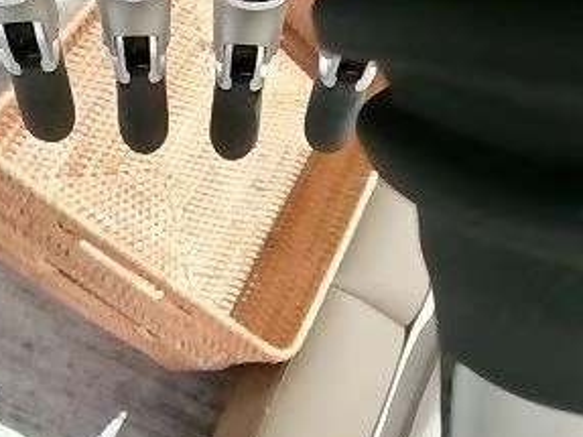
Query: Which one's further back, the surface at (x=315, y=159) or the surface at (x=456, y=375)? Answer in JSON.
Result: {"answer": "surface at (x=315, y=159)"}
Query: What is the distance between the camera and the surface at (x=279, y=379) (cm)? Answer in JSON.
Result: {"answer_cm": 47}
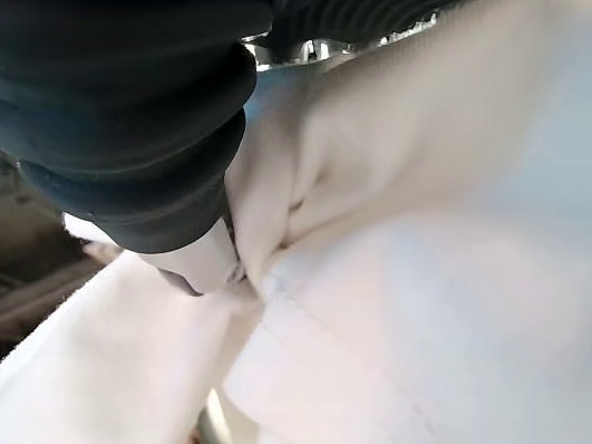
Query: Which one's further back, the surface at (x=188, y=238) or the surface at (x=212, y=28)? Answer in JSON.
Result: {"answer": "surface at (x=188, y=238)"}
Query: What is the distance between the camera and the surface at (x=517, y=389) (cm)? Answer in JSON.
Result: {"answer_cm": 7}
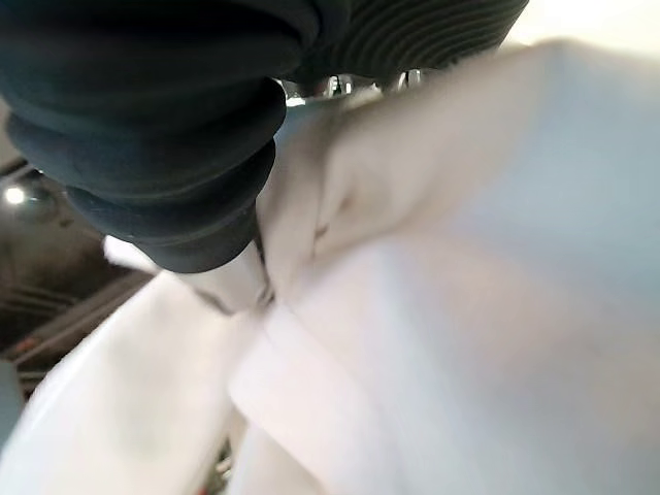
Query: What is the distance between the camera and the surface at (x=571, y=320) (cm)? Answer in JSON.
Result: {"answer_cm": 8}
